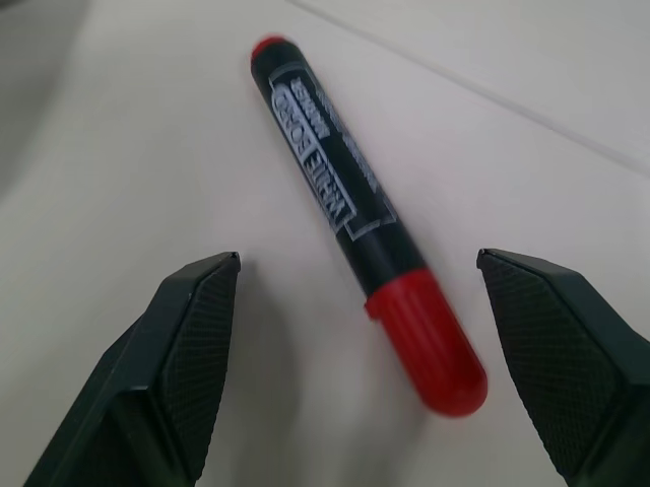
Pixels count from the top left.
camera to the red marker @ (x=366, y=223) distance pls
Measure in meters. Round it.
0.11 m

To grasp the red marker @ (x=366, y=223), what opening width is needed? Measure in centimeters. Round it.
2 cm

